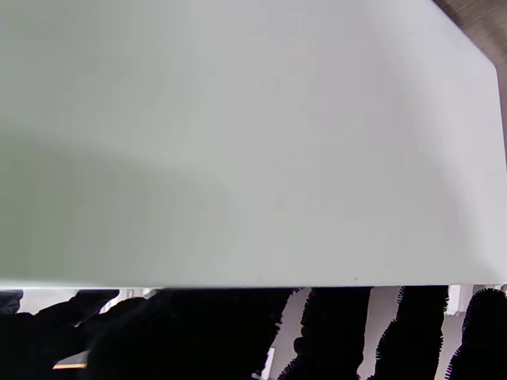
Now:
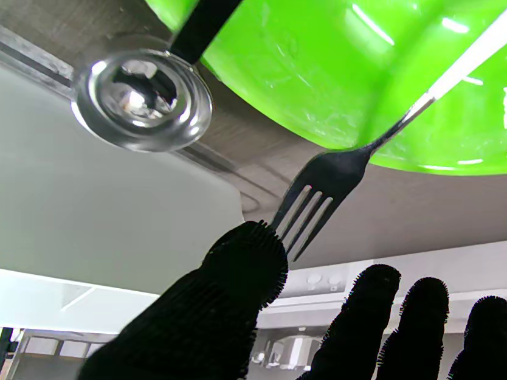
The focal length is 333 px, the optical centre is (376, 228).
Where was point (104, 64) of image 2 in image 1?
out of view
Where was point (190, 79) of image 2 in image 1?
out of view
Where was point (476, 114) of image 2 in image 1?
out of view
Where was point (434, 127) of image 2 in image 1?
out of view
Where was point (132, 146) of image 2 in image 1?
out of view
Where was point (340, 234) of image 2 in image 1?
out of view
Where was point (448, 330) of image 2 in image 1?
out of view
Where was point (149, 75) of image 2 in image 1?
out of view
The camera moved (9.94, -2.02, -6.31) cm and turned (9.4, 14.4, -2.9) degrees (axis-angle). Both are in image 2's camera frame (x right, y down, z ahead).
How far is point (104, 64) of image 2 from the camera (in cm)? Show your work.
Same point in image 1: out of view, so can't triangulate
Estimated depth: about 8.0 cm
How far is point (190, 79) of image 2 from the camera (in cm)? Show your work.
Same point in image 1: out of view, so can't triangulate
Estimated depth: about 9.0 cm
